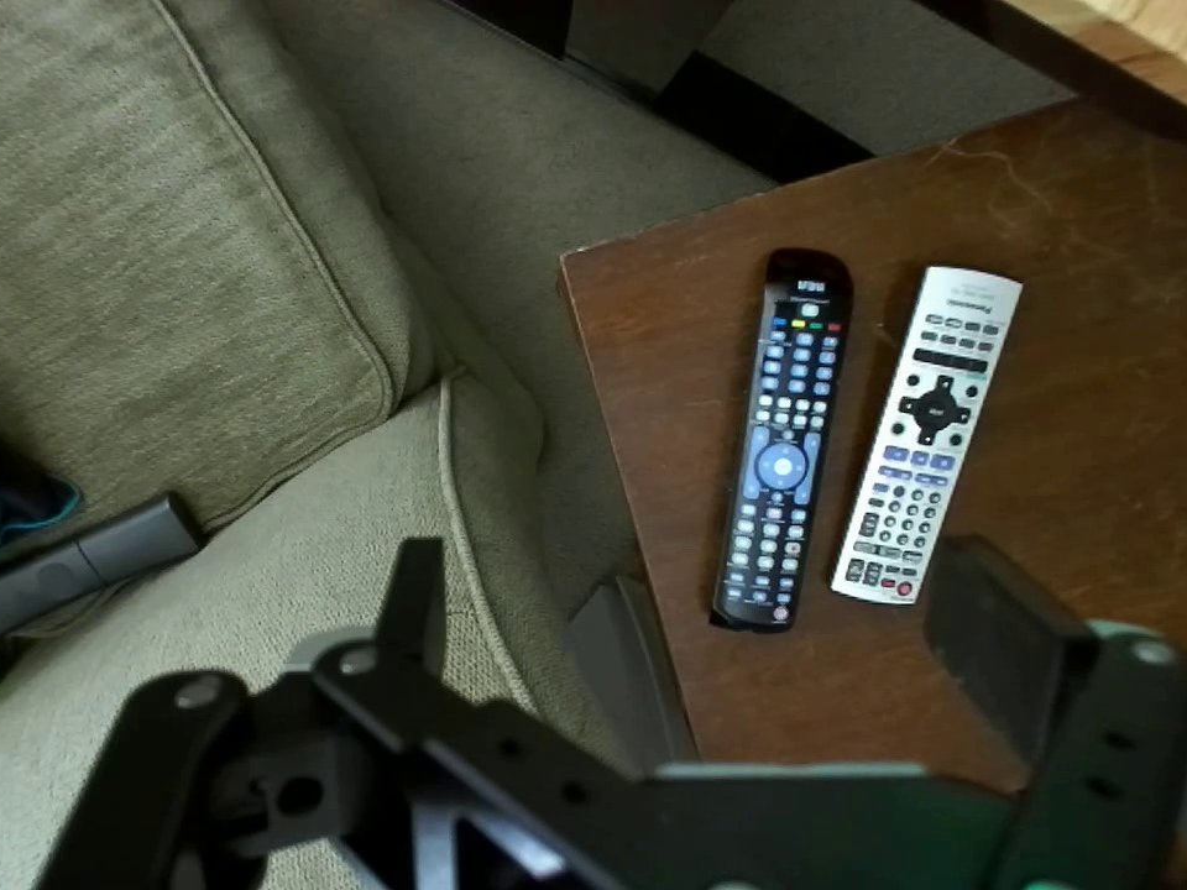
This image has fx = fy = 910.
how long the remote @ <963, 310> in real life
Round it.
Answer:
Approx. 8 in.
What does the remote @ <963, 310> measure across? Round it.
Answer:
Approx. 2 in.
